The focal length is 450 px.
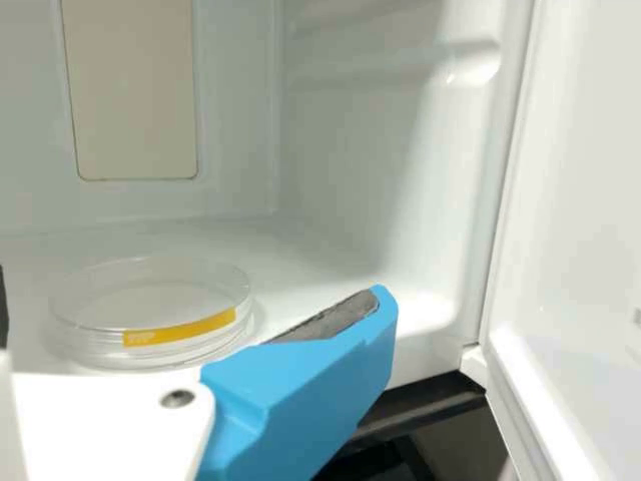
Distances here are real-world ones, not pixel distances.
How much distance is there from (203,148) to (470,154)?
27.0cm

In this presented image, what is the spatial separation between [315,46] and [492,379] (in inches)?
11.07

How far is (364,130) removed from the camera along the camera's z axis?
1.032ft

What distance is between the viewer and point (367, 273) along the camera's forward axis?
0.308m

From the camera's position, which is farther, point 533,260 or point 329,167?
point 329,167

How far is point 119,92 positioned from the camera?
37.7 centimetres

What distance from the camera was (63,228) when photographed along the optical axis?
0.388 meters

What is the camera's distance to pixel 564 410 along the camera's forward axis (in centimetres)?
18.6

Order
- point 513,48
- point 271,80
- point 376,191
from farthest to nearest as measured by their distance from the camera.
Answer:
point 271,80 > point 376,191 > point 513,48

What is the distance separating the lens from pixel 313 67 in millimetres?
375

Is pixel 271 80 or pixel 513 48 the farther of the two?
pixel 271 80

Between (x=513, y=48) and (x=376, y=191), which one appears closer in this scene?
(x=513, y=48)

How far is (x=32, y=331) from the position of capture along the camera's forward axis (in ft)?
0.728

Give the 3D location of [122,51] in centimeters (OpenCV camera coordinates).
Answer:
(-16.0, -15.2, 36.8)

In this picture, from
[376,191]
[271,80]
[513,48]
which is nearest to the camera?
[513,48]

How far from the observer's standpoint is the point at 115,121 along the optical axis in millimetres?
382

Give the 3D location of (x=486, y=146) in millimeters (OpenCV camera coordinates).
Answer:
(81, -45, 221)

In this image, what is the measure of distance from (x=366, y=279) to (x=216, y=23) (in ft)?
0.856

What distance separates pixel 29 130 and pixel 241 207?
0.607 ft

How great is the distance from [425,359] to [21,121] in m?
0.346

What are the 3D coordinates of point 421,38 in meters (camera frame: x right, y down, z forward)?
(0.056, -0.112, 0.252)

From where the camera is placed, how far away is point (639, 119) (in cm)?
15.9

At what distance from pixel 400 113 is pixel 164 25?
8.87 inches
